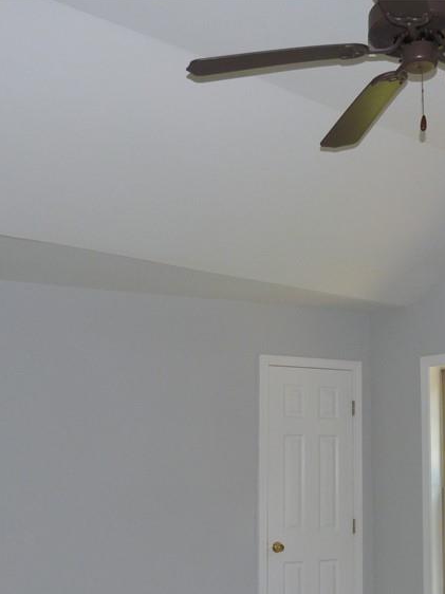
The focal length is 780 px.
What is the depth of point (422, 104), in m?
2.270
